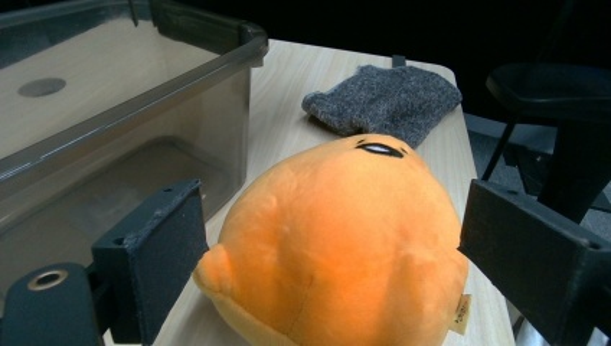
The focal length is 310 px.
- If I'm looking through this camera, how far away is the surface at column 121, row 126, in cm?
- Relative to the camera, the surface at column 121, row 126 sits at a depth of 13.6 cm.
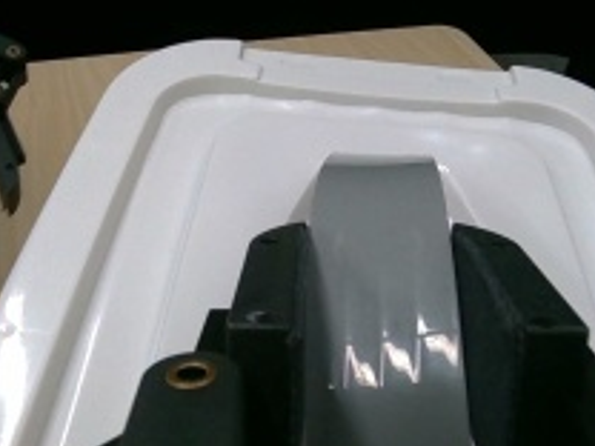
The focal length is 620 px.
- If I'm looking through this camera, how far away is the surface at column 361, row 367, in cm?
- Relative to the camera, the surface at column 361, row 367 sits at a depth of 8.8 cm.
